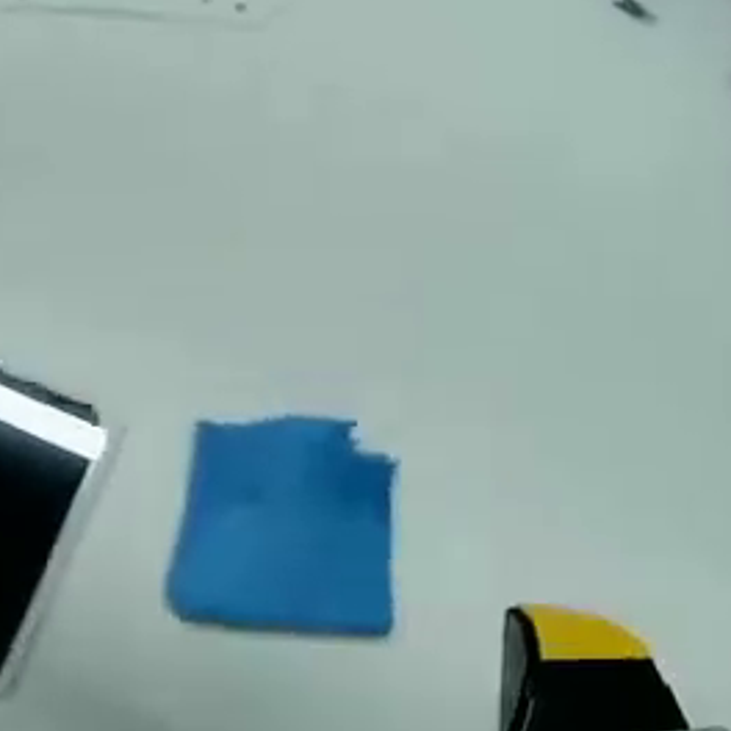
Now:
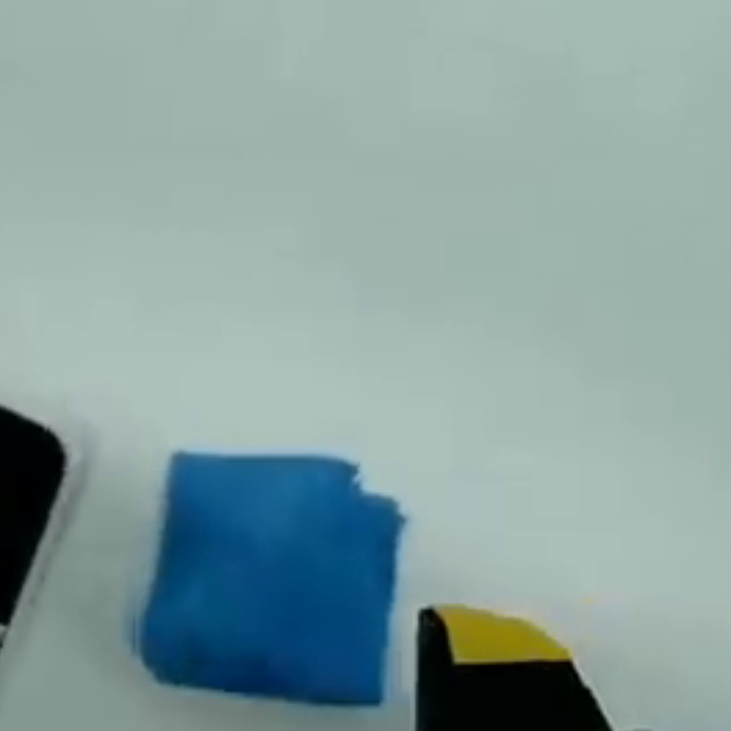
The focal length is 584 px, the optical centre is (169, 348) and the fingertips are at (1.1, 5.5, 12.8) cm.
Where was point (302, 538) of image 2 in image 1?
[309, 489]
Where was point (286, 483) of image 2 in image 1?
[295, 443]
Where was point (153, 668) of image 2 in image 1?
[177, 609]
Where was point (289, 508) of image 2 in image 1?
[297, 464]
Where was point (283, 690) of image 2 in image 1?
[295, 625]
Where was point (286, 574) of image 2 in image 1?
[296, 521]
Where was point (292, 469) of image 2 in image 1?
[300, 431]
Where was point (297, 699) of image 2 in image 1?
[308, 632]
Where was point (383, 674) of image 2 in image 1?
[389, 610]
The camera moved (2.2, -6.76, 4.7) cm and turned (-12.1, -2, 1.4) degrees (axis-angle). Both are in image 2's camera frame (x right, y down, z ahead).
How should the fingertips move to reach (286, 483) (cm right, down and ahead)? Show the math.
In image 1: (295, 443)
Lens distortion: small
With the camera's turn undone = (295, 443) rotated by (12.1, 2, -1.4) degrees = (316, 316)
Disparity in y = 316 - 483 = -167 px
Pixels from centre = 316 - 348 = -32 px
Depth = (focal length × move down - pixels from centre × move ahead) / disparity = (584 × (-6.76) - (-32) × 4.7) / (-167) = (-3947.84 - (-150.4)) / (-167) = -3797.44 / (-167) = 22.7 cm
Right of the camera ≈ 4.7 cm
Down from the camera ≈ 5.4 cm
Offset = (right, down, depth) - fingertips = (4.7, 5.4, 22.7) - (1.1, 5.5, 12.8) = (3.6, -0.1, 9.9) cm
Between the fingers? no
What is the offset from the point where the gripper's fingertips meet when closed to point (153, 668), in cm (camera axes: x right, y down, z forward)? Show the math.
In image 1: (177, 609)
Lens distortion: too large to triangulate
Depth by eye ≈ 22.0 cm
Right of the camera ≈ -0.7 cm
Down from the camera ≈ 13.5 cm
Offset = (right, down, depth) - fingertips = (-0.7, 13.5, 22.0) - (1.1, 5.5, 12.8) = (-1.8, 8.0, 9.2) cm
Between the fingers? no
